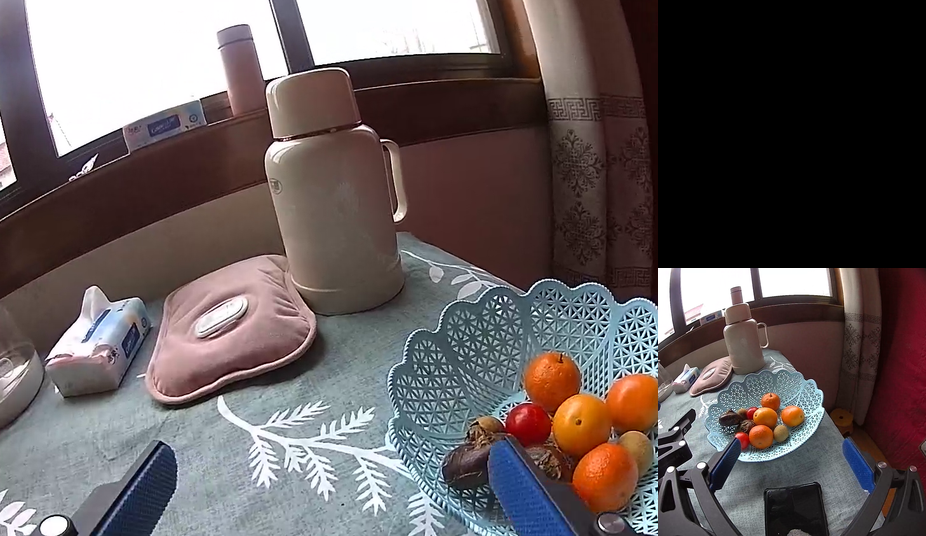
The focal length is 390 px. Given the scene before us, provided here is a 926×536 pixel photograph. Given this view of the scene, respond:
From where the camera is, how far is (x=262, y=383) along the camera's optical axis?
0.313m

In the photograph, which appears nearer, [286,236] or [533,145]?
[286,236]

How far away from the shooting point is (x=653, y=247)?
0.720 meters

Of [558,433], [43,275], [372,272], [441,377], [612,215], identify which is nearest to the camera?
[558,433]

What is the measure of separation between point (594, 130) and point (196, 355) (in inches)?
32.72

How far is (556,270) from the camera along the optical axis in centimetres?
87.3

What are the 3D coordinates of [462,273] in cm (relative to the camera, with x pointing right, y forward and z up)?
(14.8, 41.8, -0.2)

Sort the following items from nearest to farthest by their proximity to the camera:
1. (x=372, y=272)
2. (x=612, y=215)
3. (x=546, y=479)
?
1. (x=546, y=479)
2. (x=372, y=272)
3. (x=612, y=215)

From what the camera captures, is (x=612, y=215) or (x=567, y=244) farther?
(x=567, y=244)

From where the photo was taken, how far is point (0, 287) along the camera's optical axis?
0.475 m

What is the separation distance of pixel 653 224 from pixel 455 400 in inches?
34.35

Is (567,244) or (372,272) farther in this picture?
(567,244)

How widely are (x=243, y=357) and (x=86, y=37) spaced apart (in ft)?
2.295

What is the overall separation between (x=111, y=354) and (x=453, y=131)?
0.677m

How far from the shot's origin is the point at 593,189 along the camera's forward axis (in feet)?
2.278

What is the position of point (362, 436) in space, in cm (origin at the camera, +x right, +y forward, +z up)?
(2.2, 24.5, -11.2)

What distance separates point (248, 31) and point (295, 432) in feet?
1.997

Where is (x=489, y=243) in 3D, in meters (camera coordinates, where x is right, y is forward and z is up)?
(0.347, 0.804, 0.063)

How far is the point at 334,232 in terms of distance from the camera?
0.381m

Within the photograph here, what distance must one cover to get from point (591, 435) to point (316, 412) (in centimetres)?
19.0

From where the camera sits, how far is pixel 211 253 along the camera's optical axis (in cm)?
60.0

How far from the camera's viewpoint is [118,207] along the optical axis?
0.530m

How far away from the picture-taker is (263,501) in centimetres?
20.8
